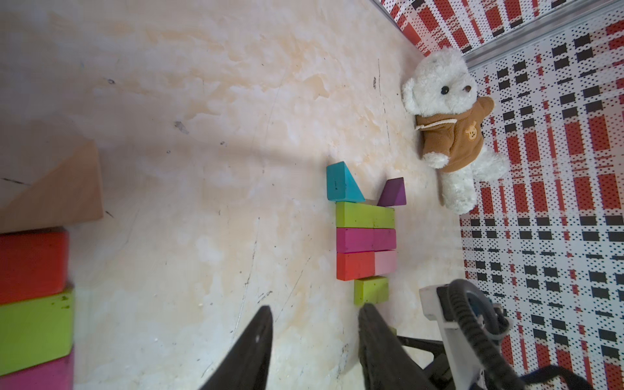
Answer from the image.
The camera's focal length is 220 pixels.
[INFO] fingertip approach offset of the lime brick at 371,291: 14 centimeters.
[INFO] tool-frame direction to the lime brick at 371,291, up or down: Down.
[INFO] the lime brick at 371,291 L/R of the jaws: Right.
